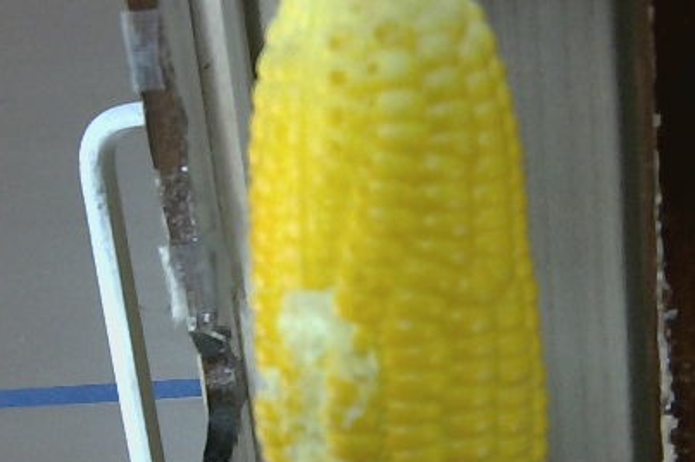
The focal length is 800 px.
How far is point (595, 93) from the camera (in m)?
0.268
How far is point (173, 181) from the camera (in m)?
0.214
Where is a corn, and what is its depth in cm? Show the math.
Pixel: (402, 400)
Opposite edges: (252, 266), (528, 257)
Size in the image = √((528 - 252)² + (266 - 257)²) = 276 px
True size ≈ 4.1 cm
Distance = focal length · true size / size in the image = 800 · 4.1 / 276 = 11.9 cm
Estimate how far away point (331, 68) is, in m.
0.109
